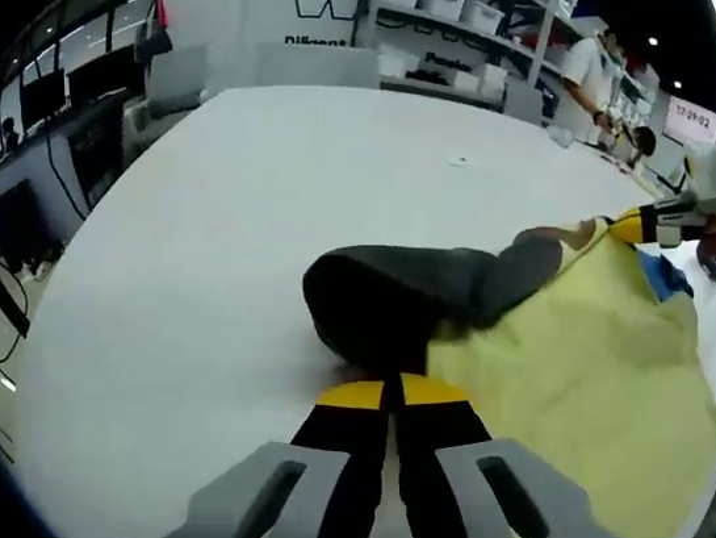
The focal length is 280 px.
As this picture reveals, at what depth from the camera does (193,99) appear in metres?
1.409

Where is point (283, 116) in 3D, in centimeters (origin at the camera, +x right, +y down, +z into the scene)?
(-14.2, -27.2, 43.9)

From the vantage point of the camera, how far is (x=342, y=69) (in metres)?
0.802

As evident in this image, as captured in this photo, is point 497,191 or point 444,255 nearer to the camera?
point 444,255

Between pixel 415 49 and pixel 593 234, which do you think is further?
pixel 415 49

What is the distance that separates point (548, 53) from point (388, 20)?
5.591ft

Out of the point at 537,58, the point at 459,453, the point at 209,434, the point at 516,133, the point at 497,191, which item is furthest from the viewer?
the point at 537,58

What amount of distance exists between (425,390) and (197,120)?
0.582m

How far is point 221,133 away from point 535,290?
1.486 ft

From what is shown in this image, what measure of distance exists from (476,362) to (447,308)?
0.097ft

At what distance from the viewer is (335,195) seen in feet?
0.834

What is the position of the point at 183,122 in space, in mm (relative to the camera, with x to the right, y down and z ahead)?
(-356, -277, 416)

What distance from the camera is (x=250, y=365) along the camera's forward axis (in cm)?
13.2

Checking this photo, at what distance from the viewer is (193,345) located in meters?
0.133

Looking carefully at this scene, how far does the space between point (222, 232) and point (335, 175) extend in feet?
0.449

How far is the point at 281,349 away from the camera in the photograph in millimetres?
141

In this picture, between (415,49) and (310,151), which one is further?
(415,49)

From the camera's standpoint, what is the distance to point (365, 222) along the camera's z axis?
227 millimetres

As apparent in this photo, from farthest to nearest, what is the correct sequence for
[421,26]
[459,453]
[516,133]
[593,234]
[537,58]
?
[421,26]
[537,58]
[516,133]
[593,234]
[459,453]

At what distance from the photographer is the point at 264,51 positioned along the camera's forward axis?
683mm

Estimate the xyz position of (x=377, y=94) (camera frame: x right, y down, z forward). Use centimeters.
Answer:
(4.9, -52.2, 71.6)

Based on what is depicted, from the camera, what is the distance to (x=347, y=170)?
0.967ft

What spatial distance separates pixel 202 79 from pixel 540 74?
10.934 feet
